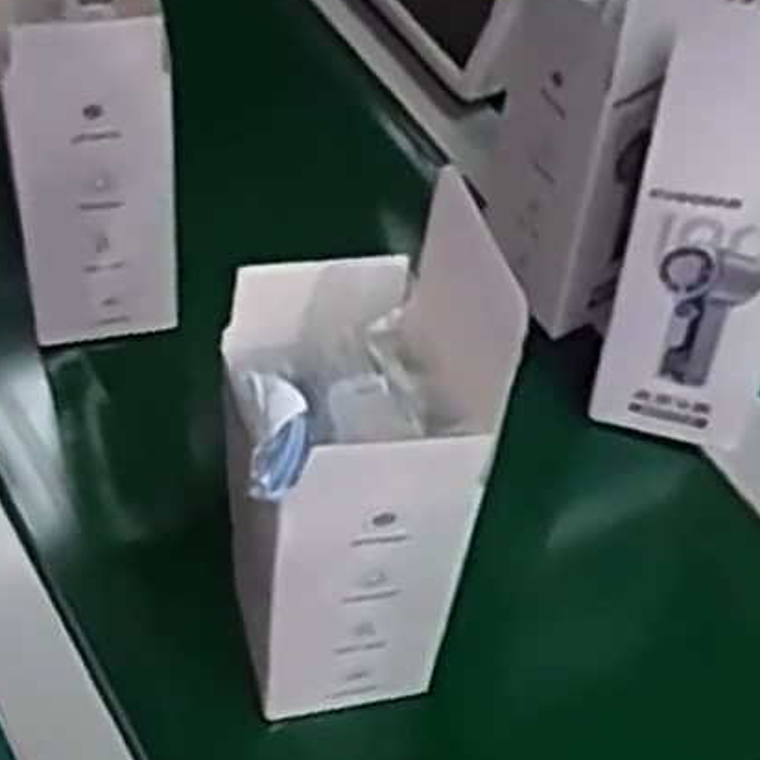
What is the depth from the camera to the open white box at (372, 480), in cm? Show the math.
Edge pixels: (449, 168), (270, 721)
True size across the view ≈ 21.6 cm
Apparent size = sqrt((449 - 270)^2 + (721 - 168)^2) = 581 px
Focal length ≈ 1450 px
Depth = focal length * true size / apparent size = 1450 * 21.6 / 581 = 53.9 cm
